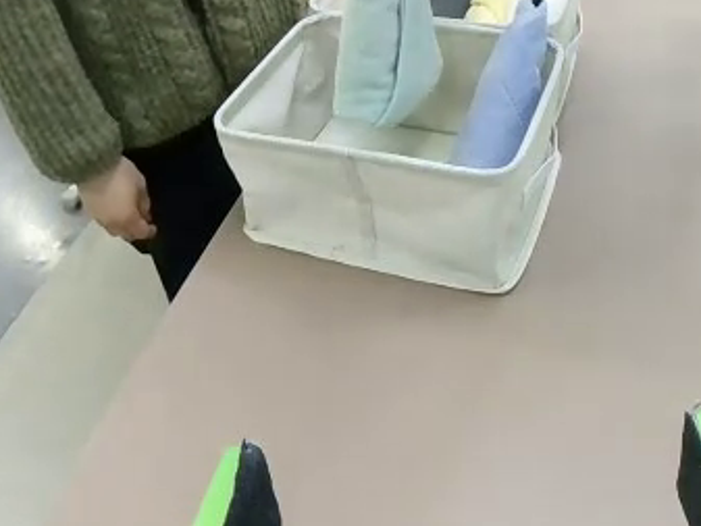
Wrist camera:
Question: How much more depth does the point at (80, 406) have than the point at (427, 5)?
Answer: roughly 43.5 inches

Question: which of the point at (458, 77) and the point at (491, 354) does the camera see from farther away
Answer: the point at (458, 77)

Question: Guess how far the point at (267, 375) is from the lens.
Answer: roughly 24.9 inches

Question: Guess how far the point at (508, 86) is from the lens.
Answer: roughly 25.4 inches

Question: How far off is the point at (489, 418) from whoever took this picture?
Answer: roughly 22.8 inches

